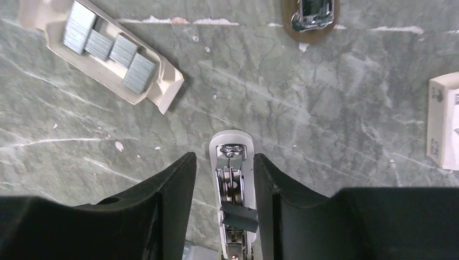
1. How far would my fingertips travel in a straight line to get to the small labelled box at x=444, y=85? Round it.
approximately 13 cm
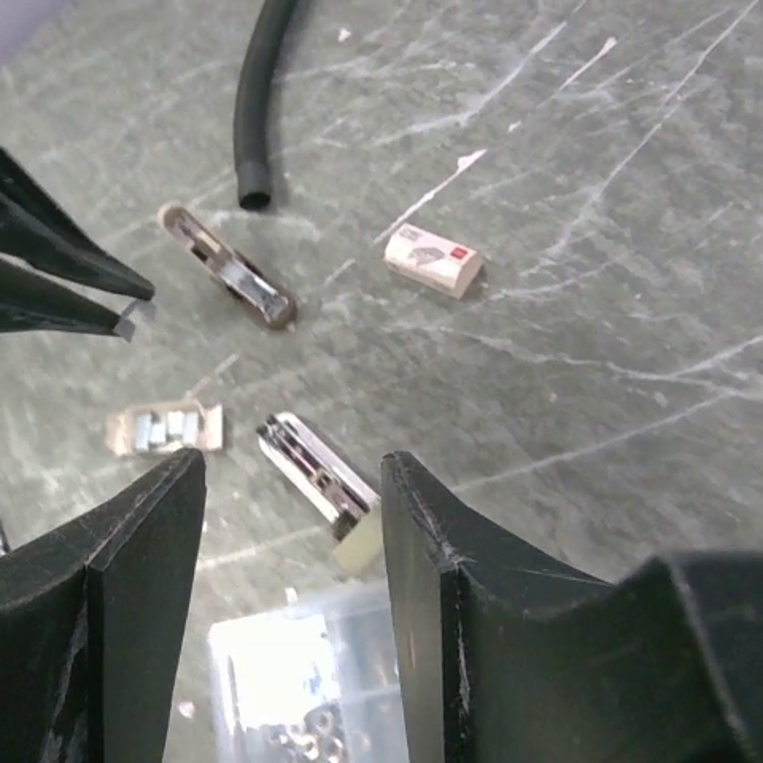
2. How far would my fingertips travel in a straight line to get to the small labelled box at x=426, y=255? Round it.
approximately 30 cm
